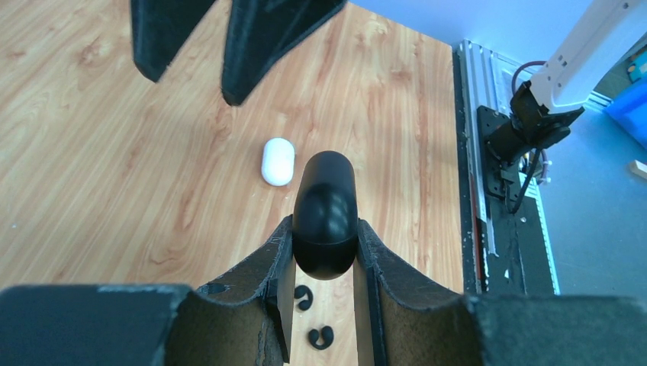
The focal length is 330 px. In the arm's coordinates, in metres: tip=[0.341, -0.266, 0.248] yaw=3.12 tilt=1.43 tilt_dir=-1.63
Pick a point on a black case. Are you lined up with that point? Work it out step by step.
Black case: at (325, 191)
Where the gripper would land if lowered straight down: (326, 224)
Gap right in the picture: about -0.008 m
Gap up in the picture: about 0.000 m
Picture right, in the arm's axes = (cos(yaw), sin(yaw)) = (cos(3.12), sin(3.12)) = (-1.000, 0.022)
Picture up, in the arm's axes = (-sin(yaw), cos(yaw)) = (-0.022, -1.000)
Move = gap right * picture right + gap up * picture up = -0.008 * (-1.000, 0.022) + 0.000 * (-0.022, -1.000) = (0.008, 0.000) m
Goal = tip + move = (0.341, -0.266) + (0.008, 0.000) = (0.349, -0.266) m
Distance to move = sqrt(0.008^2 + 0.000^2) = 0.008 m
Lined up (within 0.02 m)? 0.008 < 0.02, so yes
